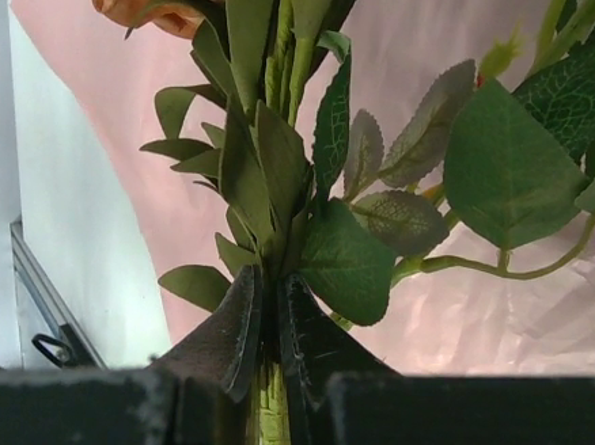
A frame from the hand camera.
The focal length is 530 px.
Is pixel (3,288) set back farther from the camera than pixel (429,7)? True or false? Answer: True
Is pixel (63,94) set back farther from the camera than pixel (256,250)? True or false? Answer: True
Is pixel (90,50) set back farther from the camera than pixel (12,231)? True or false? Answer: False
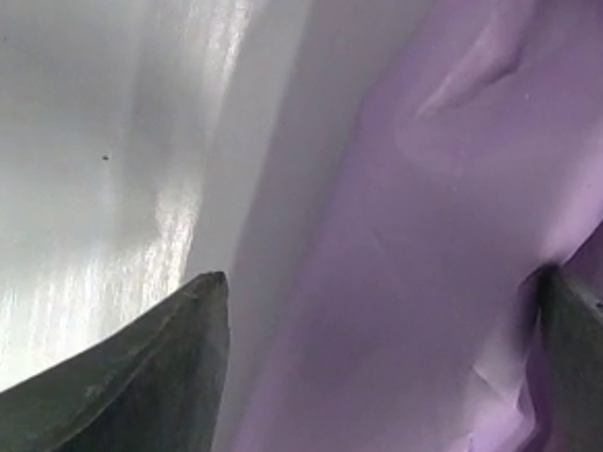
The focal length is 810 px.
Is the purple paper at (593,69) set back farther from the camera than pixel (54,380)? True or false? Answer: True
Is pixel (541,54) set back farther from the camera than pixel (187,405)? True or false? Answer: True
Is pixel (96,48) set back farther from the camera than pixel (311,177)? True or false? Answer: False
